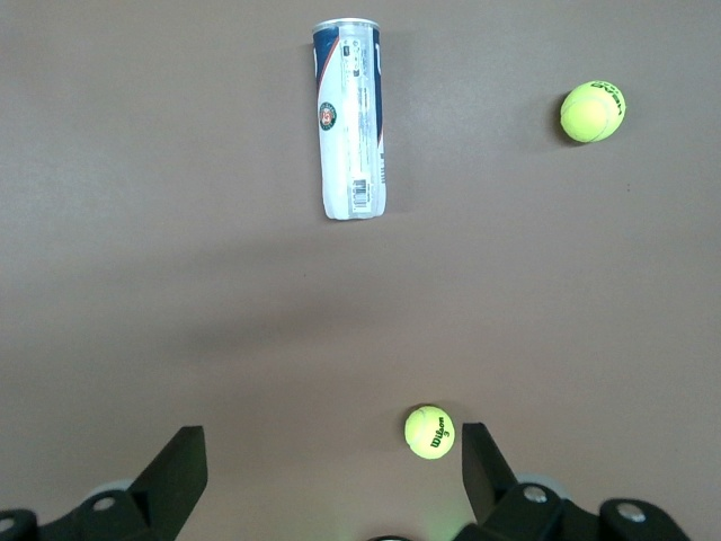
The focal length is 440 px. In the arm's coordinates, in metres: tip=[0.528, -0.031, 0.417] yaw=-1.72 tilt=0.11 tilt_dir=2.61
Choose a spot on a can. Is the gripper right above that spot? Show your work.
Can: at (346, 44)
Spot straight below the gripper: (364, 247)
Error right in the image ≈ -0.016 m
Error up in the image ≈ 0.226 m
Image right, in the arm's axes = (cos(yaw), sin(yaw)) = (cos(-1.72), sin(-1.72)) = (-0.149, -0.989)
Image up, in the arm's axes = (-sin(yaw), cos(yaw)) = (0.989, -0.149)
Move = error right · image right + error up · image up = -0.016 · (-0.149, -0.989) + 0.226 · (0.989, -0.149) = (0.226, -0.018) m
Target = tip + move = (0.528, -0.031) + (0.226, -0.018) = (0.754, -0.049) m
Length of the move = √(0.226² + (-0.018)²) = 0.227 m
Lined up (within 0.02 m)? 0.227 ≥ 0.02, so no
